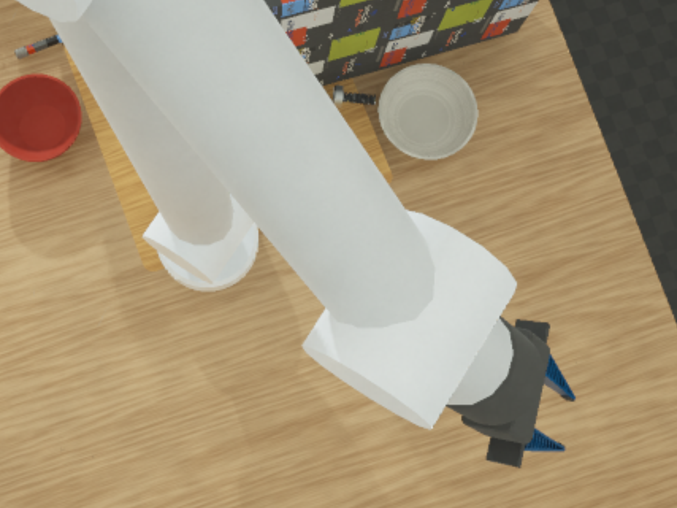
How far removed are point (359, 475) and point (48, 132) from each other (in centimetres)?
47.3

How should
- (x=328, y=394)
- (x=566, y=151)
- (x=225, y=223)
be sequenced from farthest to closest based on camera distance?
(x=566, y=151)
(x=328, y=394)
(x=225, y=223)

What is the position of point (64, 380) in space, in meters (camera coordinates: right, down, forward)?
(-0.273, 0.126, 0.855)

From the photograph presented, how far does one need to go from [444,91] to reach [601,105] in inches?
34.25

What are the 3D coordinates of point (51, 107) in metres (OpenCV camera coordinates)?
(-0.300, -0.153, 0.902)

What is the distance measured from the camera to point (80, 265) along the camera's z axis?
0.878 m

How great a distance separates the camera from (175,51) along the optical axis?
0.319 meters

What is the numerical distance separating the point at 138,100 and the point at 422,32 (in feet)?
1.624

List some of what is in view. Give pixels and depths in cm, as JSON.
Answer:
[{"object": "bowl", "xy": [428, 111], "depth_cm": 94.0}]

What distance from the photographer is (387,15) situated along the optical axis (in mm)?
810

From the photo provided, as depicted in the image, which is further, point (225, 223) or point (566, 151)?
point (566, 151)

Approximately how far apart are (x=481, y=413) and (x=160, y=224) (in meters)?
0.369

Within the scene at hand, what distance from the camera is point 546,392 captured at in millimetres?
900

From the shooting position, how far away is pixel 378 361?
414 mm

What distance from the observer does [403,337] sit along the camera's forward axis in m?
0.417

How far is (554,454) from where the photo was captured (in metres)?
0.889

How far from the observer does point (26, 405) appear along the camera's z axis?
847mm
